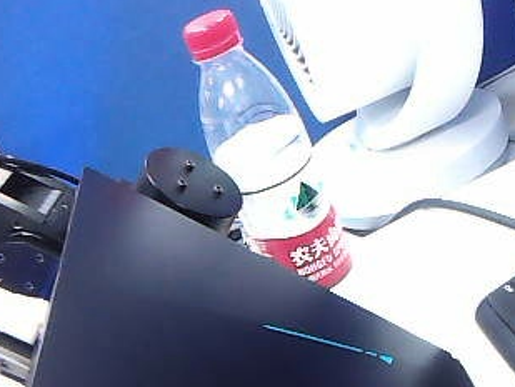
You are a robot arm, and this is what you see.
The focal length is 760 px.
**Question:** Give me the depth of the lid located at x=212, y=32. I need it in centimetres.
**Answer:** Approximately 43 centimetres.

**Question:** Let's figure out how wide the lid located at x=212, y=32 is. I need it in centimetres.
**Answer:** Approximately 2 centimetres.

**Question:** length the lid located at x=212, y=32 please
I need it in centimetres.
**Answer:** Approximately 3 centimetres.

